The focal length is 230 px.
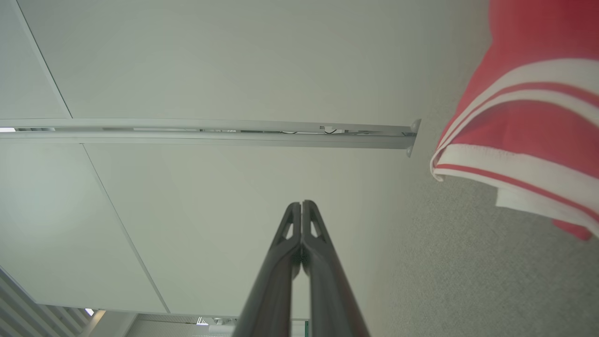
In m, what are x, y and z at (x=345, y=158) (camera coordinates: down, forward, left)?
(-0.078, 0.659, -0.129)

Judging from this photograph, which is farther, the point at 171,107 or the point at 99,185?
the point at 99,185

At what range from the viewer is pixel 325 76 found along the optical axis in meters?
0.57

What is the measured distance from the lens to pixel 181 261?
88.9 centimetres

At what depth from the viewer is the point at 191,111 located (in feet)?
2.07

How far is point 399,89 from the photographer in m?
0.58

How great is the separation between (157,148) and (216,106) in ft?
0.70

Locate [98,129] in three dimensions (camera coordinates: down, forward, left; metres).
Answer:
(-0.159, 0.634, 0.567)

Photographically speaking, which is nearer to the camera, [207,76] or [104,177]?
[207,76]

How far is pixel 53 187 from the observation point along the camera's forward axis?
715mm

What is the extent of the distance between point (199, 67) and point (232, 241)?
55.7cm

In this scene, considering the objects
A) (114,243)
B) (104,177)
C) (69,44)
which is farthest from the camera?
(114,243)

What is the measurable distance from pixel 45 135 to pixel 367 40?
0.91 metres

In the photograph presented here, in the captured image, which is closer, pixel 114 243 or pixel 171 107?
pixel 171 107

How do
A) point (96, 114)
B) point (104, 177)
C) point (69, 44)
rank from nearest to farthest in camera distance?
point (69, 44), point (96, 114), point (104, 177)

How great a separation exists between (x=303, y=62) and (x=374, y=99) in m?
0.20

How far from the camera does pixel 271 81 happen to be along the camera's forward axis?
0.58 meters

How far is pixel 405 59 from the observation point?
537 millimetres

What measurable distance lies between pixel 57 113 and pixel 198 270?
67.3cm

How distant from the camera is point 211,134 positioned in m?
0.63

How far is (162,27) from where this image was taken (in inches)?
20.54

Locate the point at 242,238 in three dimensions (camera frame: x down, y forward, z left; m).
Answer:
(0.183, 0.816, 0.202)

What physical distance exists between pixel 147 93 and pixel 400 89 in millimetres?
656
